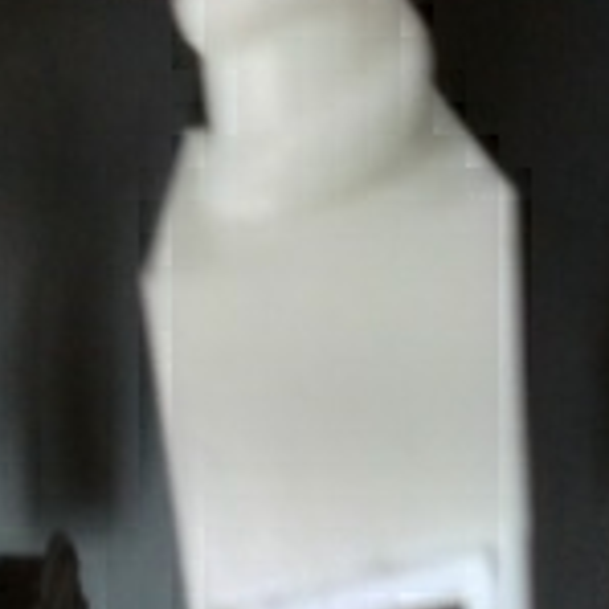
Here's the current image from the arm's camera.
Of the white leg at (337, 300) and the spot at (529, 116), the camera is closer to the white leg at (337, 300).
